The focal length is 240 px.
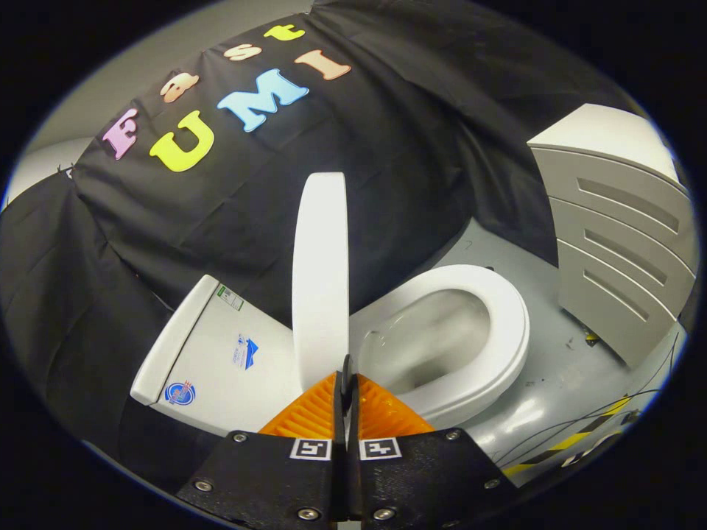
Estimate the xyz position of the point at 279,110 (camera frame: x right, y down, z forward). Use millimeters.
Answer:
(-334, -819, 846)

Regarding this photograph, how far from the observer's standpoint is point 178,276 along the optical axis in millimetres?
896

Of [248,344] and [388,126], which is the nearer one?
[248,344]

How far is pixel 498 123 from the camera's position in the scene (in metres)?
0.611

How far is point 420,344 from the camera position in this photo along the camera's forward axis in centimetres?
47.1

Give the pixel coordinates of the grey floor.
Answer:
(557,368)

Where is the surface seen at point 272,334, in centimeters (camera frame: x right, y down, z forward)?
(-18.4, 17.8, 50.1)

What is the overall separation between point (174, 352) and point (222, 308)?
17.3 centimetres

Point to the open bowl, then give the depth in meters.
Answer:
[429,337], 0.467 meters

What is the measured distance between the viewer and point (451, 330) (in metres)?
0.445

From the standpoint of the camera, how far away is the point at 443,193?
1.122 m

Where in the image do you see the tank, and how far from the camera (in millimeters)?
(208,350), 344 millimeters

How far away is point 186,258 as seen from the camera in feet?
2.989

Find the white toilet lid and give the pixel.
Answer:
(319, 272)

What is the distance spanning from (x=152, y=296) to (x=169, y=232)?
0.355 m

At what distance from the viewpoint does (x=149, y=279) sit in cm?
83.7

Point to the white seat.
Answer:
(512, 331)

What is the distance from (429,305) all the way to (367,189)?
29.85 inches

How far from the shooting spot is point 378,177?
1.027m

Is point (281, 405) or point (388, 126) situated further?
point (388, 126)

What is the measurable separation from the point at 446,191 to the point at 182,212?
1280 millimetres

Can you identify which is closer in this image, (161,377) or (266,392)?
(161,377)
